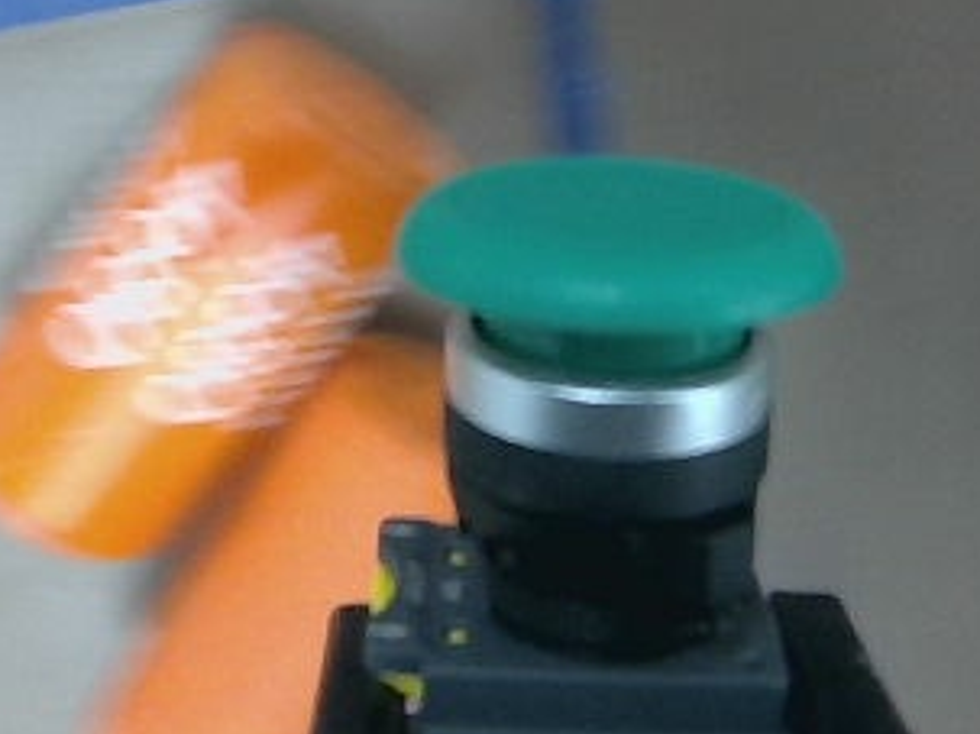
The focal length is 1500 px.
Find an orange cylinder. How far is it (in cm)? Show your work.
Pixel: (231, 266)
Opposite edges: (22, 534), (369, 79)
Size in the image = sqrt((369 - 22)^2 + (534 - 79)^2) = 572 px
Physical size: about 9.9 cm
Distance = focal length * physical size / size in the image = 1500 * 9.9 / 572 = 26.0 cm
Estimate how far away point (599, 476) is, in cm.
13.0
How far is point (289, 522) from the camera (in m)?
0.255
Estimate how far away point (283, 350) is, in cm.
25.3
